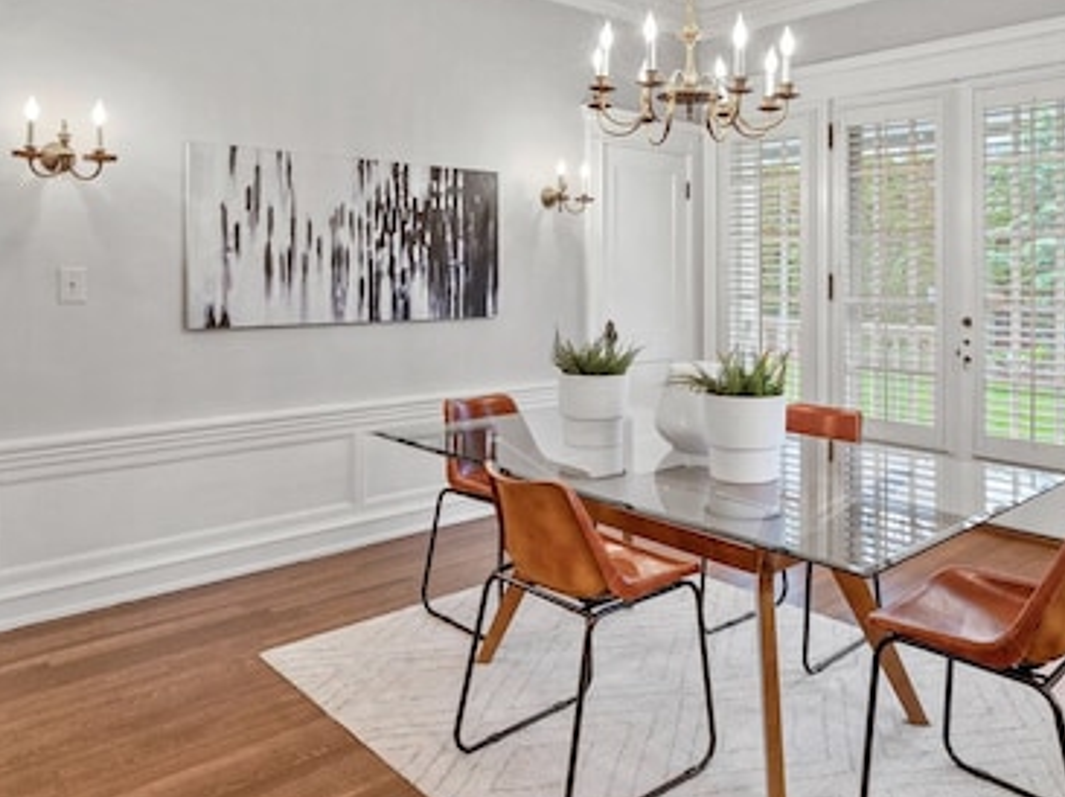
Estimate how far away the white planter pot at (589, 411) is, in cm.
284.2
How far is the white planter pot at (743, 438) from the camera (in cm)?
237.5
